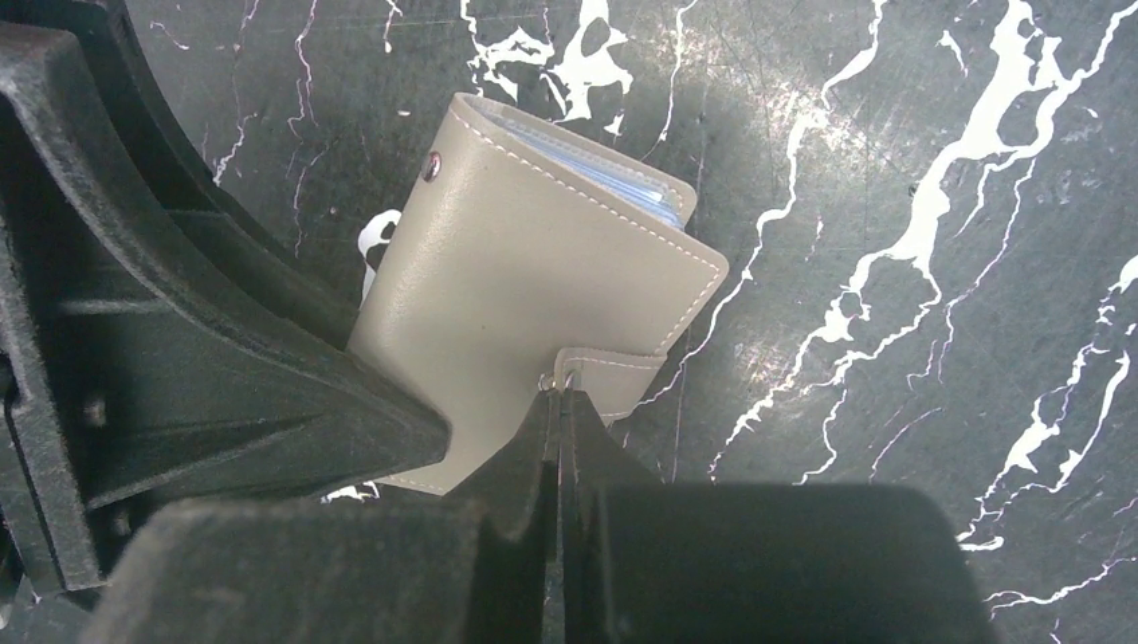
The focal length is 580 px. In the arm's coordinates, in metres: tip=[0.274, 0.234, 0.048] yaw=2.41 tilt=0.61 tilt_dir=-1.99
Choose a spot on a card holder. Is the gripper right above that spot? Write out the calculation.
Card holder: pixel (546, 281)
Spot straight below the gripper: (585, 358)
Gap right in the picture ≈ -0.004 m
Gap up in the picture ≈ 0.031 m
Picture right, in the arm's axes = (cos(yaw), sin(yaw)) = (cos(2.41), sin(2.41)) = (-0.744, 0.668)
Picture up, in the arm's axes = (-sin(yaw), cos(yaw)) = (-0.668, -0.744)
Move = gap right × picture right + gap up × picture up = -0.004 × (-0.744, 0.668) + 0.031 × (-0.668, -0.744) = (-0.018, -0.026) m
Goal = tip + move = (0.274, 0.234) + (-0.018, -0.026) = (0.256, 0.208) m
Length of the move = √((-0.018)² + (-0.026)²) = 0.032 m
Lined up (within 0.02 m)? 0.032 ≥ 0.02, so no
